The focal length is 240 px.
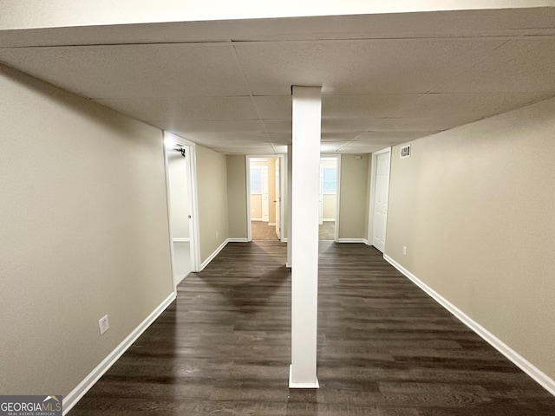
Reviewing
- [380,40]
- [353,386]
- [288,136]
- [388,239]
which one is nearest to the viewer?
[380,40]

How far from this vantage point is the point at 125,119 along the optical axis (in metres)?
2.15

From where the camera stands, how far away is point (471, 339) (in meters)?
2.27

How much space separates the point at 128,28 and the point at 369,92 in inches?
52.3

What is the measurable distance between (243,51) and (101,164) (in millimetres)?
1471

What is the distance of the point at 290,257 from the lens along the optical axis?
398cm

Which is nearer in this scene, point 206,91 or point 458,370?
point 206,91

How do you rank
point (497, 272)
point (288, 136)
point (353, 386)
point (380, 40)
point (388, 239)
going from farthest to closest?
point (388, 239) > point (288, 136) > point (497, 272) > point (353, 386) > point (380, 40)

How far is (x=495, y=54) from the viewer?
1.08 m

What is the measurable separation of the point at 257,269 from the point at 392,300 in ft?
6.75

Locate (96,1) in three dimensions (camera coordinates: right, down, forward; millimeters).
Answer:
(-663, -759, 898)

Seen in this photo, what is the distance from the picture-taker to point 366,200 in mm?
5688

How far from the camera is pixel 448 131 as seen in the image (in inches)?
111

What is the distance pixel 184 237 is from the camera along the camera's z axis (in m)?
6.09

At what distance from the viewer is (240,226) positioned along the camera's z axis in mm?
5836

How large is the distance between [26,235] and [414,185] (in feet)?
13.5

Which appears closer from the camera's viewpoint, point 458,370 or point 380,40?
point 380,40

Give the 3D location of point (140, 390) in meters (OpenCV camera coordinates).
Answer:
(-0.97, 1.30, 1.74)

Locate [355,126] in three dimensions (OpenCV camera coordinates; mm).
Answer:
(841, -879, 2654)

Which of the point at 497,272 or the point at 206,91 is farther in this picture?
the point at 497,272

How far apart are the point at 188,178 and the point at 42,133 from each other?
2.34 m

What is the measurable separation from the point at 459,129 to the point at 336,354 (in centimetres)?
262

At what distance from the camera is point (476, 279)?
236 cm
